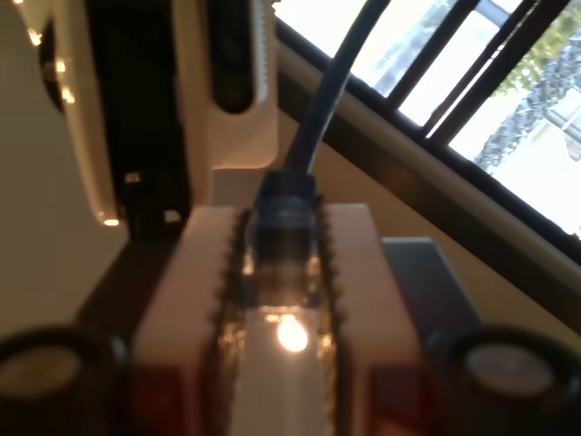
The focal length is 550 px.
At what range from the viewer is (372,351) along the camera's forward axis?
0.08 metres

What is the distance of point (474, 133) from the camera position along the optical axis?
125.50 inches

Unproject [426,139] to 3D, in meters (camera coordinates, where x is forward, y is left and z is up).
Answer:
(3.224, -0.803, 0.478)

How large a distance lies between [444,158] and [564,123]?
64.4cm

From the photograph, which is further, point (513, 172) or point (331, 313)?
point (513, 172)

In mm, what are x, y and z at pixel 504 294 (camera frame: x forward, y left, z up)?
(3210, -1246, -421)

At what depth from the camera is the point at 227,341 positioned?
7.7cm

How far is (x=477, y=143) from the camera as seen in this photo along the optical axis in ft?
10.53

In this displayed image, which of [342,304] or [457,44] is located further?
[457,44]

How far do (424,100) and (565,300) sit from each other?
138.1 cm

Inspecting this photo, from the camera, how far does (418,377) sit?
0.07 meters

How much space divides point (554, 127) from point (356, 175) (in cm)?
111.2

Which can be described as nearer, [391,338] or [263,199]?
[391,338]

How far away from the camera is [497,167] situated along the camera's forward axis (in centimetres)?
318.4

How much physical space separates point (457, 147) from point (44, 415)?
131.72 inches

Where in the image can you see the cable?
(331, 82)

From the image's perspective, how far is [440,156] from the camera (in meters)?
3.26

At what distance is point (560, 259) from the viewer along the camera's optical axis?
3.10 metres
